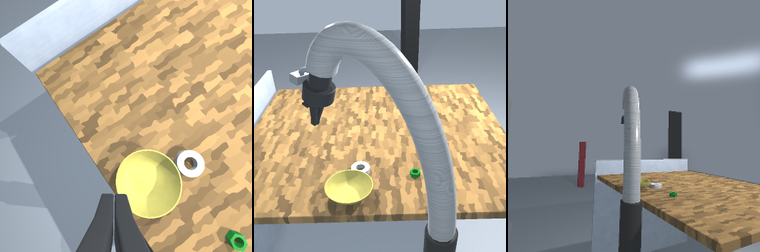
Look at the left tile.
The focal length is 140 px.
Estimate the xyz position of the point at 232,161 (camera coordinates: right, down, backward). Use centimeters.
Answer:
(26.9, 9.3, -39.9)

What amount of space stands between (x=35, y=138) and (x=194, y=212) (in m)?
1.122

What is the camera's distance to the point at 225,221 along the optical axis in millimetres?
372

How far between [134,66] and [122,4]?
0.742 ft

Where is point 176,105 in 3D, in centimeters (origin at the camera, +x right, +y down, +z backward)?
(14.0, -5.9, -42.2)

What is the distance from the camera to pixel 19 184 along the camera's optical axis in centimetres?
98.3

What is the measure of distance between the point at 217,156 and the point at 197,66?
0.260 m

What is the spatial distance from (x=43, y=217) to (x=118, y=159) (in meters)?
0.973

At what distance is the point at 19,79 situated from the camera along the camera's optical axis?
1.136 metres

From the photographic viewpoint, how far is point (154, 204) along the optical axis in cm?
35.7

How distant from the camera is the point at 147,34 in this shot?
0.463m

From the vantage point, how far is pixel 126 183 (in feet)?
1.206

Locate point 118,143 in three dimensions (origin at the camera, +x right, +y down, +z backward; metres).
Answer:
(-0.025, 0.051, -0.396)

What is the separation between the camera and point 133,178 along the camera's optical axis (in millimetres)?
377

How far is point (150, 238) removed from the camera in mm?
357

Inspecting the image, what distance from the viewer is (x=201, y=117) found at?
0.418m
